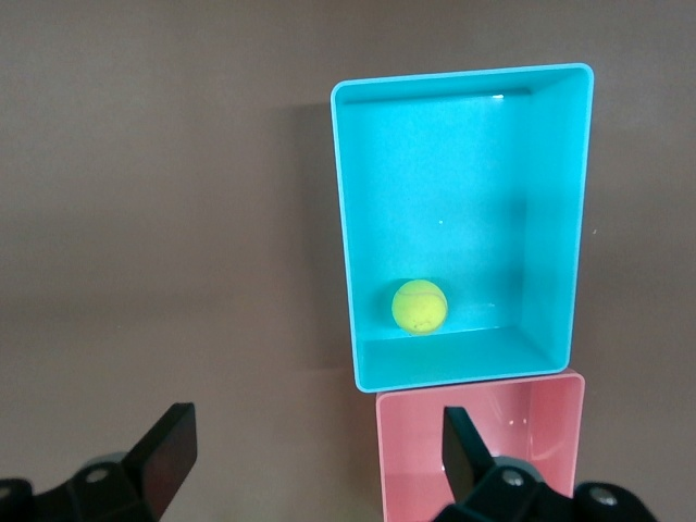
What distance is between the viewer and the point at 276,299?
53.1cm

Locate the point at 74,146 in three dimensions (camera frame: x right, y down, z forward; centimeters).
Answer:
(-31.1, -13.1, 47.0)

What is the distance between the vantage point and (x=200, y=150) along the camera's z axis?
18.84 inches

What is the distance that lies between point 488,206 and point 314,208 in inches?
8.37

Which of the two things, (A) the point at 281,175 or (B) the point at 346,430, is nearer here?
(A) the point at 281,175

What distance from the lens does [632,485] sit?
2.103 feet

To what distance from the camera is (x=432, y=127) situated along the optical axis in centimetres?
48.6

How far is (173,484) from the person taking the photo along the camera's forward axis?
0.431ft

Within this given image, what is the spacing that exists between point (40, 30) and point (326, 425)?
1.876 ft

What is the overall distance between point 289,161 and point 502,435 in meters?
0.48

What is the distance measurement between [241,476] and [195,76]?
1.738ft

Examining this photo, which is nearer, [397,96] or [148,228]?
[397,96]

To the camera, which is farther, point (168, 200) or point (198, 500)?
point (198, 500)

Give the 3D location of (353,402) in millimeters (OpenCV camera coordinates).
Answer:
(5, 192, 577)

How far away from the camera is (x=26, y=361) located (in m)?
0.53

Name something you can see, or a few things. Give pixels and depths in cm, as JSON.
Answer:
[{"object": "blue bin", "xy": [462, 79], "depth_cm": 39.5}]

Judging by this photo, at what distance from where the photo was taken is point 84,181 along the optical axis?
48.0cm

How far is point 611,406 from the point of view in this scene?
0.60 metres
